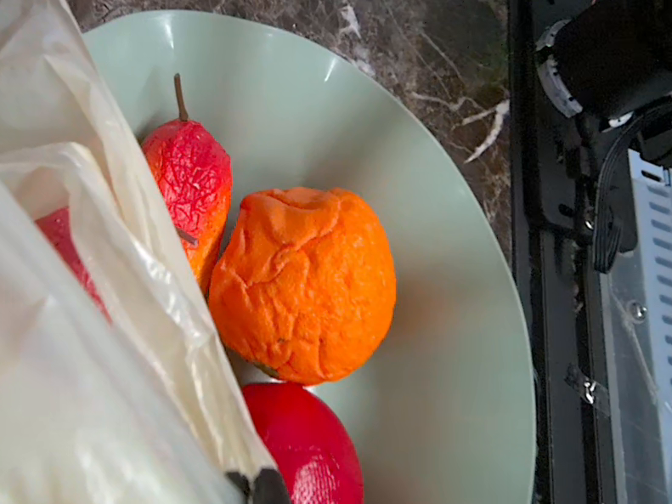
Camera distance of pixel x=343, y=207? 20.4 cm.
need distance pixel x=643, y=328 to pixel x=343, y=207 23.1 cm.
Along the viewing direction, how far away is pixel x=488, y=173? 33.5 cm.
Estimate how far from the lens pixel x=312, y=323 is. 19.4 cm.
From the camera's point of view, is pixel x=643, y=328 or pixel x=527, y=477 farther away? Pixel x=643, y=328.
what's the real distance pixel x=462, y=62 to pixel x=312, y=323 21.8 cm.
